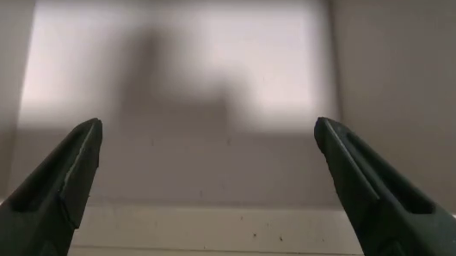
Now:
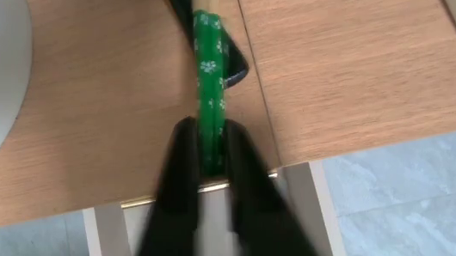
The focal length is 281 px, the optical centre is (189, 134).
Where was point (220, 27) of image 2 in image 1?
out of view
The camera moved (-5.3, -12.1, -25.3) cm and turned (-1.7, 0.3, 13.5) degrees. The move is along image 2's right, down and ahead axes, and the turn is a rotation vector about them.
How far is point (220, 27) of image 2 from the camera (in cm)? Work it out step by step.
Same point in image 1: out of view, so can't triangulate
Depth by eye ≈ 12.9 cm
